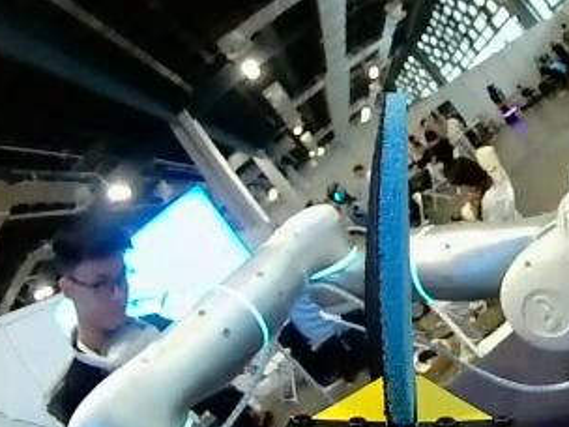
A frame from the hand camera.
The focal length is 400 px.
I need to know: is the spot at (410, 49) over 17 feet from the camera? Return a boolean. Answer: true
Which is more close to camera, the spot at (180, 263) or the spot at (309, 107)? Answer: the spot at (180, 263)
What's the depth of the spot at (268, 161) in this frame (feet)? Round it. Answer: 26 feet
